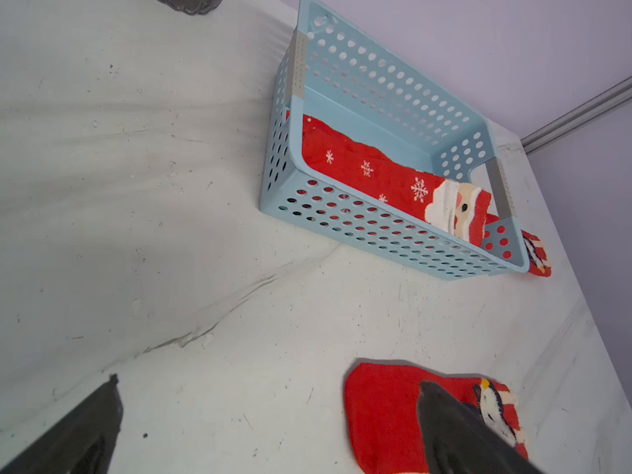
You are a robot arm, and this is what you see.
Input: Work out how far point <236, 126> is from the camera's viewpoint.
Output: 295mm
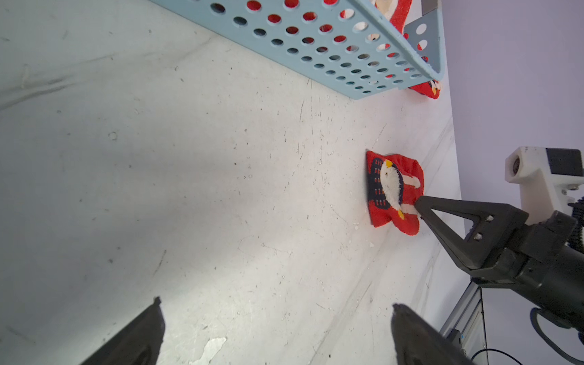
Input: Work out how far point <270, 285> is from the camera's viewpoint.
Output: 170mm
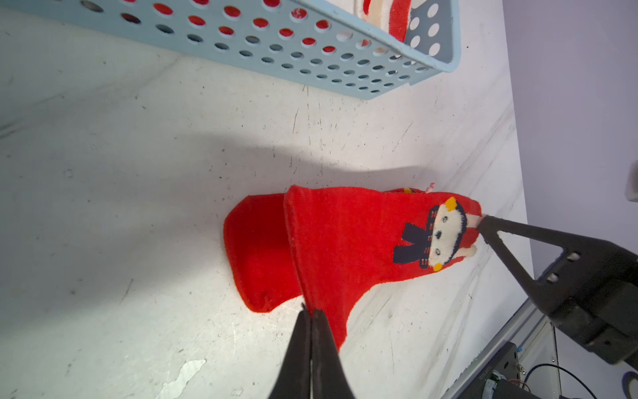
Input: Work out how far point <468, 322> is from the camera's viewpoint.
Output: 315mm
